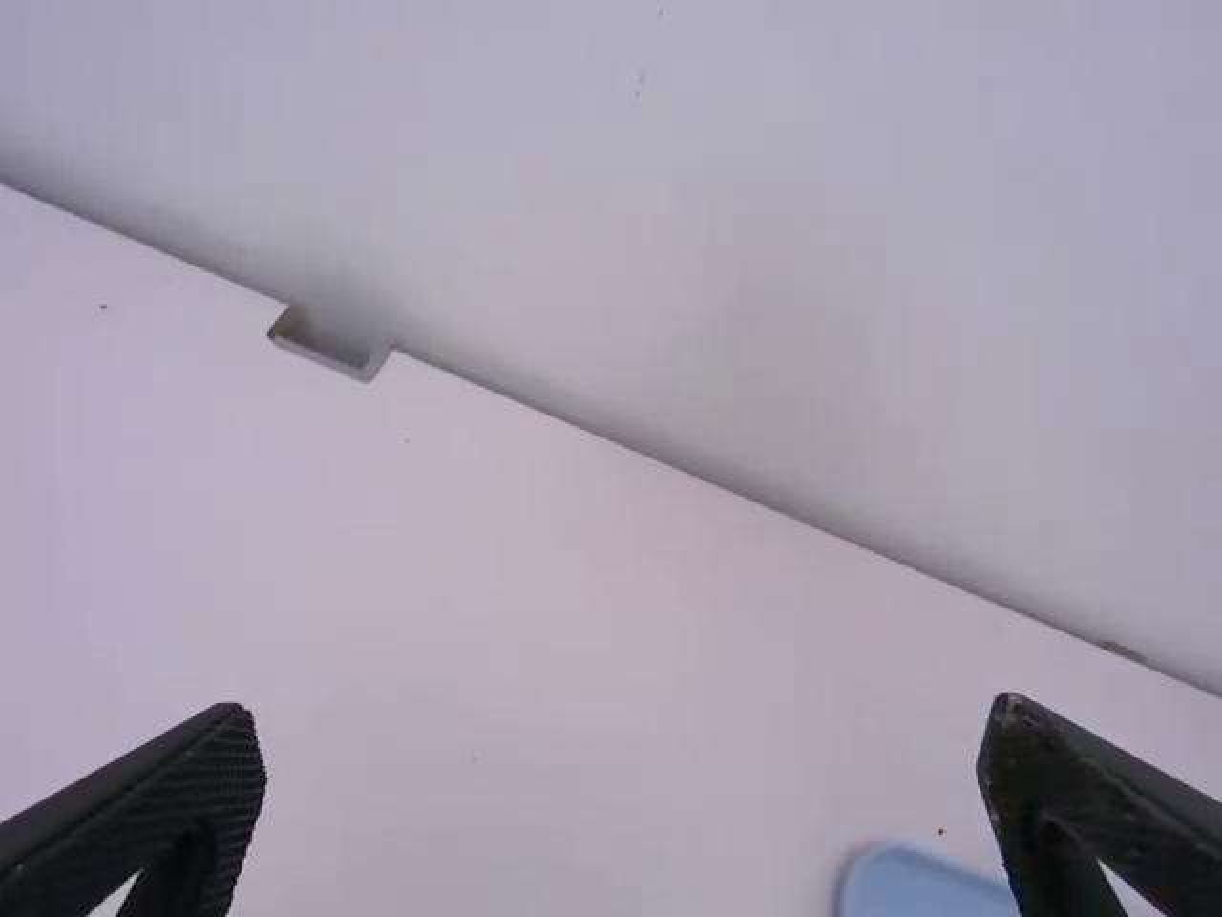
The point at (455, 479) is 0 millimeters above the work surface.
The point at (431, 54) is 172 millimeters above the work surface.
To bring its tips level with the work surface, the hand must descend 263 millimeters.
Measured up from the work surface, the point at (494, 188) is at 121 millimeters.
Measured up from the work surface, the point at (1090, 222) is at 235 millimeters.
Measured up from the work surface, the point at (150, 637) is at 0 millimeters.
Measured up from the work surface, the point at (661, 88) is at 204 millimeters.
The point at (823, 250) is 168 millimeters above the work surface.
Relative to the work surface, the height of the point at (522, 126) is 159 millimeters.
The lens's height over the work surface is 354 millimeters.
